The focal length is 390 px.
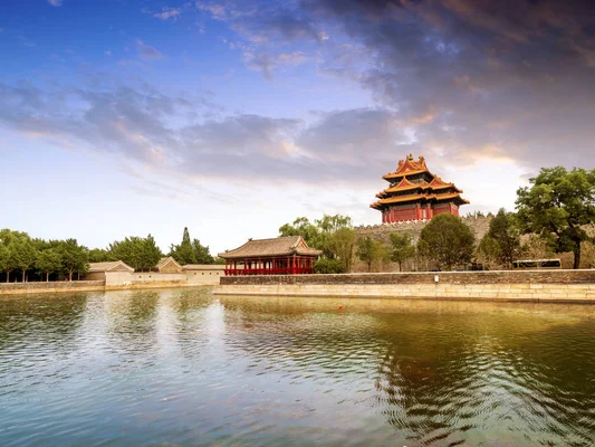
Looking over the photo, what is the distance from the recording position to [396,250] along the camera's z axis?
41671 mm

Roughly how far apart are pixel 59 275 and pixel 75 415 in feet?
182

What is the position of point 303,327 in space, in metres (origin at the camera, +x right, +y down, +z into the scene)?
(0.24, 4.62, 17.44)

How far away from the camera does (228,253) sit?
43.0m

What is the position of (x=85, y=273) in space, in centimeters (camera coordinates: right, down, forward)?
(-2977, 699, 5524)

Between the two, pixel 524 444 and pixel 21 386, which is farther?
pixel 21 386

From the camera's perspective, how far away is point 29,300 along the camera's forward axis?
3471cm

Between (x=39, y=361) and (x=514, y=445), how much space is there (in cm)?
1289

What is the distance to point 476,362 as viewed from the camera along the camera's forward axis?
431 inches

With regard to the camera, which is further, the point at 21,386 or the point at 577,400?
the point at 21,386

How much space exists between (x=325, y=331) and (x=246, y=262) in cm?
2676

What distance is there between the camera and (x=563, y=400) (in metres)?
7.97

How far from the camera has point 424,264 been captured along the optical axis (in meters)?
42.0

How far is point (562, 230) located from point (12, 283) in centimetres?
5222

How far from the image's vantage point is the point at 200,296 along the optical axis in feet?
125

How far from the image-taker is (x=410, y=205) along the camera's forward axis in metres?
55.8

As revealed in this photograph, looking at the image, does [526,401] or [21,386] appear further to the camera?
[21,386]

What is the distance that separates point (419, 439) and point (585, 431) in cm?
280

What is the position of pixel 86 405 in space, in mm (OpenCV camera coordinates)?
(-4458, 3835, 8315)

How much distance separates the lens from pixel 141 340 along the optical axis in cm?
1539

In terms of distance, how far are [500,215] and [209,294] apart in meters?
30.3

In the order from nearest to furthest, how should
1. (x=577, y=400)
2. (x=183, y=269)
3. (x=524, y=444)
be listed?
(x=524, y=444) < (x=577, y=400) < (x=183, y=269)

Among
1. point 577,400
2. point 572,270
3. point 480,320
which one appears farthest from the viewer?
point 572,270
